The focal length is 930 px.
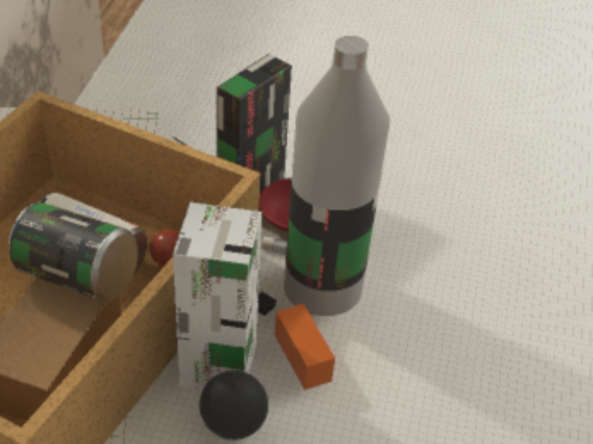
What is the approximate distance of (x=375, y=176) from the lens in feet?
2.967

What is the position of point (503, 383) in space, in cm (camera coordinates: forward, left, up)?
(96.4, -21.1, -16.5)

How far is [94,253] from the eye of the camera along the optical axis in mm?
857

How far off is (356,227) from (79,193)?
0.385 m

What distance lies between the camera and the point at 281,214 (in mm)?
1128

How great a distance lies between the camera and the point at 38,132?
3.600 feet

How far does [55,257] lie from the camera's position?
0.872 metres

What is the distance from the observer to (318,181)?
89.3 centimetres

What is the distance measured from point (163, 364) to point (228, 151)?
0.269 m

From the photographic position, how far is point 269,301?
1011 millimetres

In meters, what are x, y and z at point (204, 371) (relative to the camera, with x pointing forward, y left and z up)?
(0.911, 0.091, -0.148)

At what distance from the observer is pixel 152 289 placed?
2.843 feet

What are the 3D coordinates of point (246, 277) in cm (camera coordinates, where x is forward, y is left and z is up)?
(81.2, 4.3, -4.9)

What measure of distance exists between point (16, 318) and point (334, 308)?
0.337m

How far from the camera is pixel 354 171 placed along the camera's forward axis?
88.1 centimetres
